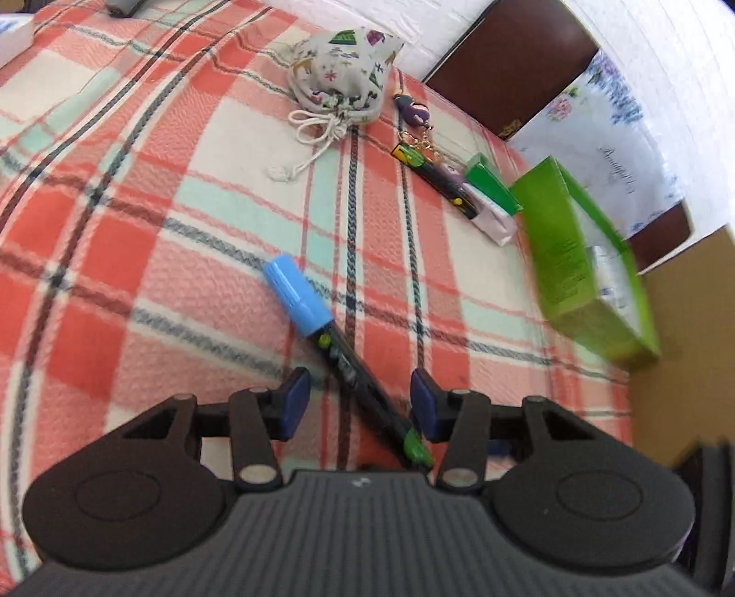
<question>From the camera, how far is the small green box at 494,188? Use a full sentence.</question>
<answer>Seen from the camera, the small green box at 494,188 lies at a depth of 28.4 cm.</answer>
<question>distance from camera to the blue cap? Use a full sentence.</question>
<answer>The blue cap lies at roughly 15.6 cm from the camera.</answer>
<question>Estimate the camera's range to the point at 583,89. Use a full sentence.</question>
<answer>In this image, the depth of the point at 583,89 is roughly 37.8 cm.</answer>
